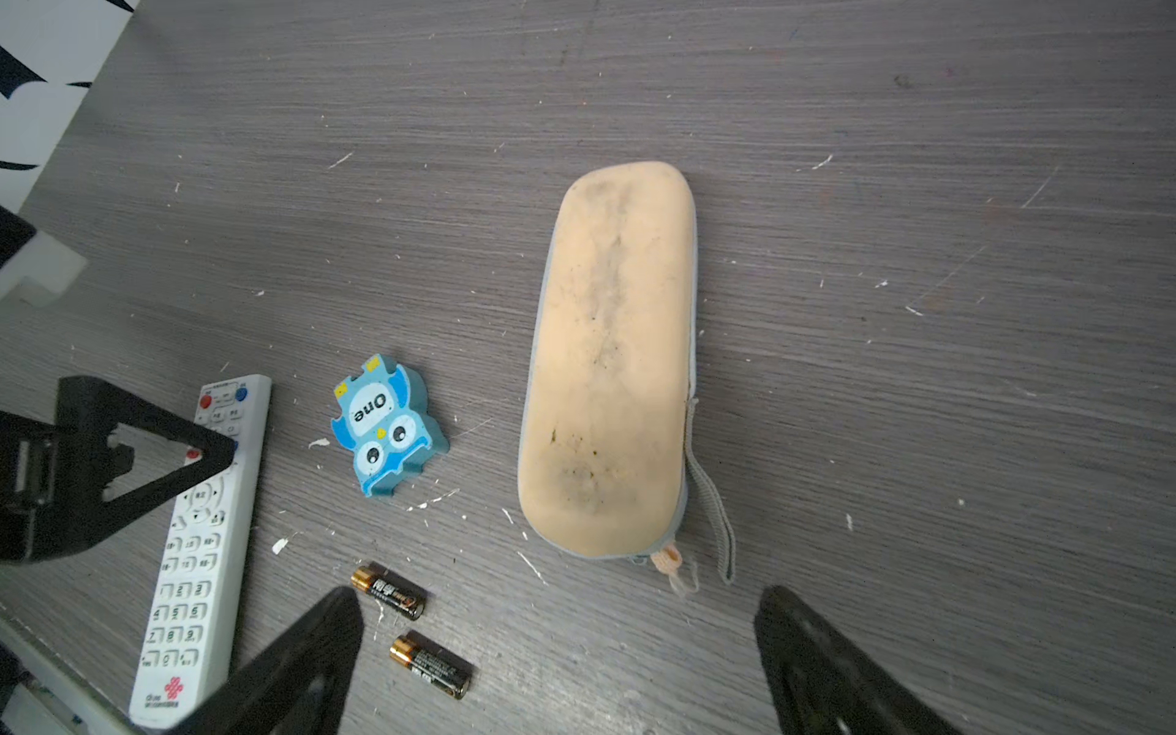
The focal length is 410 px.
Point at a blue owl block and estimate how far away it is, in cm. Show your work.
Pixel: (386, 427)
Edges: (362, 374), (413, 476)
Size in the image = sqrt((413 - 362)^2 + (476 - 374)^2) = 114 px
Physical size ≈ 6.6 cm
Distance from the camera = focal length * physical size / size in the image = 410 * 6.6 / 114 = 23.7 cm
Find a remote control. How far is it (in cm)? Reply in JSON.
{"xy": [181, 675], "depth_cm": 22.6}
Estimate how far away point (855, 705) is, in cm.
6.5
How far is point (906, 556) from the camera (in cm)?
16.9
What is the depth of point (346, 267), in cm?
29.8
